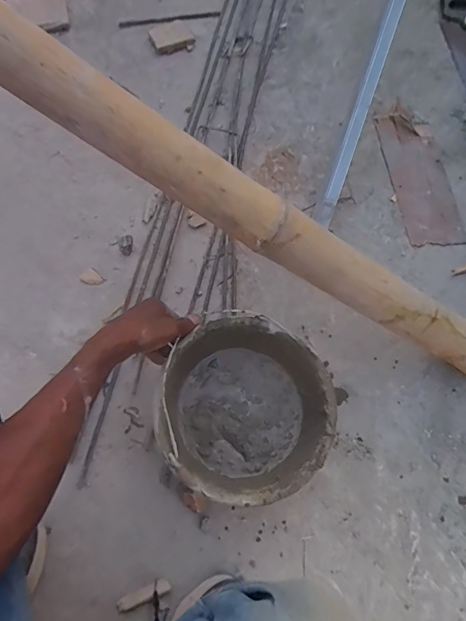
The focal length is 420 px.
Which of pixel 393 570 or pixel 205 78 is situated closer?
pixel 393 570

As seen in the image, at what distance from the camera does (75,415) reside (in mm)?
403

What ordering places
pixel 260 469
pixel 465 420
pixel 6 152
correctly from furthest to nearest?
pixel 6 152 > pixel 465 420 > pixel 260 469

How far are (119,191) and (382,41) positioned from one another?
1.907 ft

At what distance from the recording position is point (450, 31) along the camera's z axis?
1.083m

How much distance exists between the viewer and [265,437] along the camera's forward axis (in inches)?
24.92

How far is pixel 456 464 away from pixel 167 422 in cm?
50.4

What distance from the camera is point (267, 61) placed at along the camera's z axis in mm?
1015

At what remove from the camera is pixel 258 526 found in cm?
66.5

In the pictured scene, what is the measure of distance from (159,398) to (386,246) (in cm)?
57.4

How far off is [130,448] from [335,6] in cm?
120.0

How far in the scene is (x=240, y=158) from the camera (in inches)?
35.96

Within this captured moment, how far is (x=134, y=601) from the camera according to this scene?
23.50 inches

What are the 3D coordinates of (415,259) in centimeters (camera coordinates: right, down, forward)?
(37.0, -10.4, 86.2)

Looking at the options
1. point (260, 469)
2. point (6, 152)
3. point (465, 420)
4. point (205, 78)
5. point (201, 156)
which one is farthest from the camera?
point (205, 78)

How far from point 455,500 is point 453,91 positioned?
3.018ft

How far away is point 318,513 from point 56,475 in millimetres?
457

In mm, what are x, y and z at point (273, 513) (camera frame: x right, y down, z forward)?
(64, 323, 677)

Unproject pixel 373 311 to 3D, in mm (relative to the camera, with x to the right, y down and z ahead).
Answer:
(215, 1, 646)

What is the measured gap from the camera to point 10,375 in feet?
2.304

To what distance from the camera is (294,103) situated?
985mm

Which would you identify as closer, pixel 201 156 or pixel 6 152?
pixel 201 156

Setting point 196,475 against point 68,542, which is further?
point 68,542
